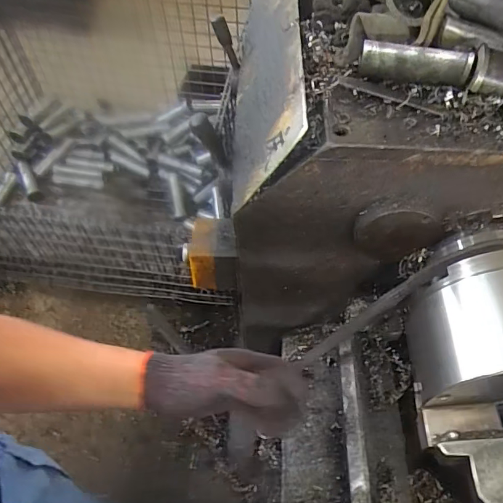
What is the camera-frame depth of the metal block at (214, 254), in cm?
63.3
